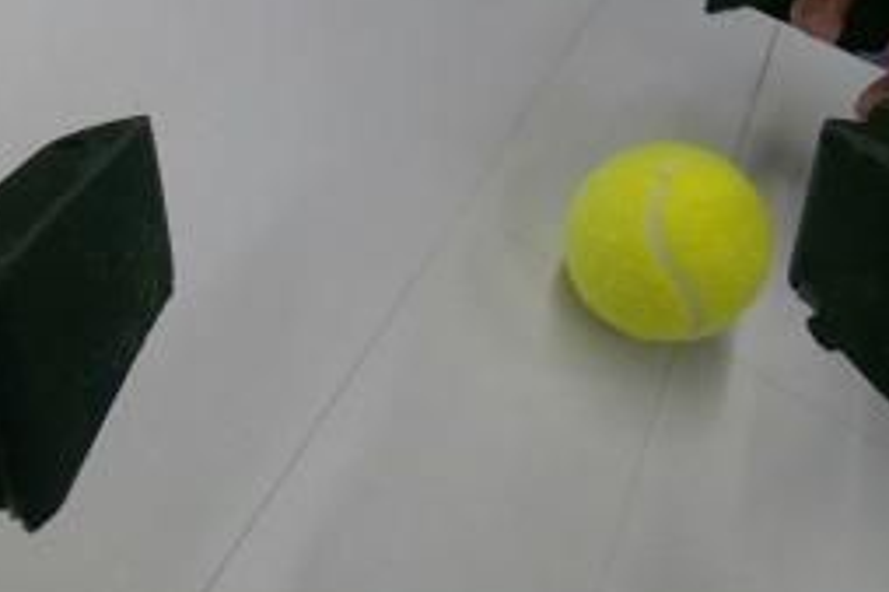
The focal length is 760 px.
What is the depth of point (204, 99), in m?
0.291
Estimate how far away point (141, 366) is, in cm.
21.9
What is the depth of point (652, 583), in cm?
21.7
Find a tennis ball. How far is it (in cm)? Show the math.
Position in the image: (666, 215)
Opposite edges: (568, 239), (771, 239)
Apparent size = 771 − 568 = 203 px
Actual size ≈ 6.2 cm
Distance from the camera = focal length × actual size / apparent size = 760 × 6.2 / 203 = 23.2 cm
